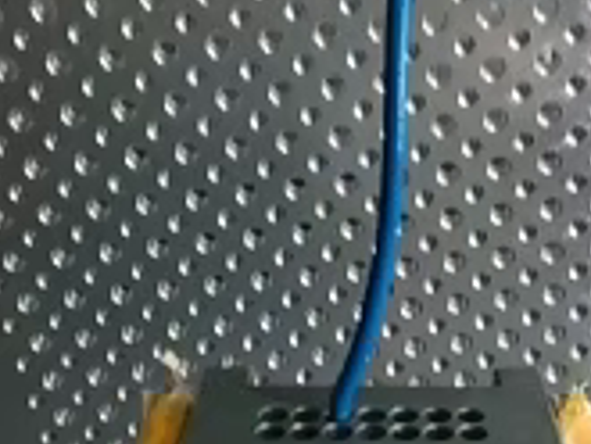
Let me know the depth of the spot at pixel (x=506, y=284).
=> 0.443 m.
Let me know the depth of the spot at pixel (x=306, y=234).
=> 0.441 m.
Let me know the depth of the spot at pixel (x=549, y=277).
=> 0.440 m.
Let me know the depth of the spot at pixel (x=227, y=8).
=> 0.396 m.
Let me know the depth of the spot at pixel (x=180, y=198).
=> 0.433 m.
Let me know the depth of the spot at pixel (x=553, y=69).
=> 0.400 m.
